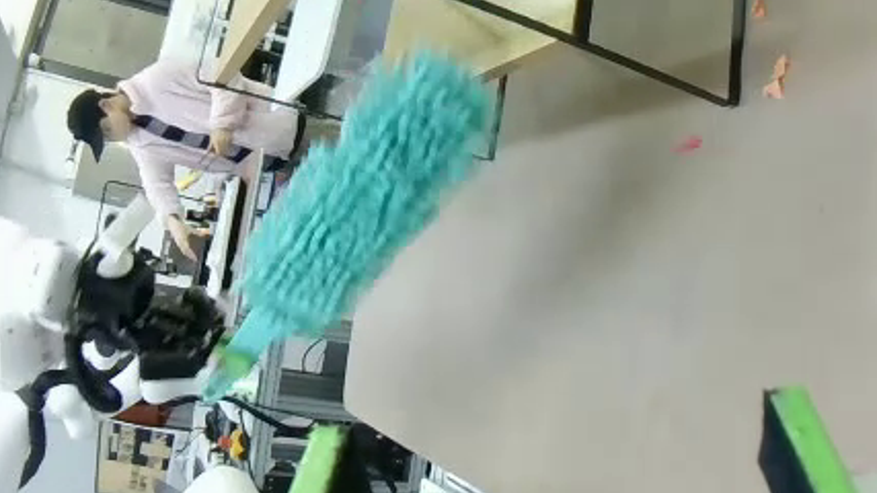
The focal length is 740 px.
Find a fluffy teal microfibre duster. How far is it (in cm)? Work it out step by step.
Position in the image: (362, 196)
Edge pixels: (285, 191), (382, 269)
Apparent size = √((382 - 285)² + (269 - 191)²) = 124 px
True size ≈ 10.2 cm
Depth = focal length · true size / apparent size = 740 · 10.2 / 124 = 60.9 cm
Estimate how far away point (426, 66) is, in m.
0.534
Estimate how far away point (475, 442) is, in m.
0.790
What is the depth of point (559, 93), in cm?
79.6
